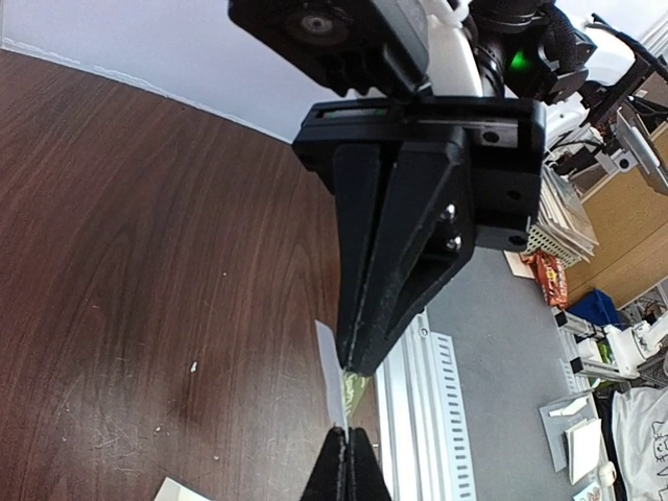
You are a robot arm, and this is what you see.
Operator: Taking 16 cm as the threshold, is the spot at pixel 169,163 beyond it from the camera?
Robot: Yes.
Operator: What's the spatial distance between the spot at pixel 54,172 and the spot at pixel 492,85?
Robot: It comes to 39.8 cm.
Operator: Less than 10 cm from the camera: is that where the spot at pixel 224,454 is?
Robot: No.
Operator: depth of the spot at pixel 249,169
Robot: It's roughly 43.4 cm from the lens.
Operator: For this photo, is the spot at pixel 492,85 or the spot at pixel 291,299 closer to the camera?
Robot: The spot at pixel 492,85, by the look of it.
Operator: whether the spot at pixel 54,172 is farther from the viewer than the spot at pixel 457,46
Robot: Yes.
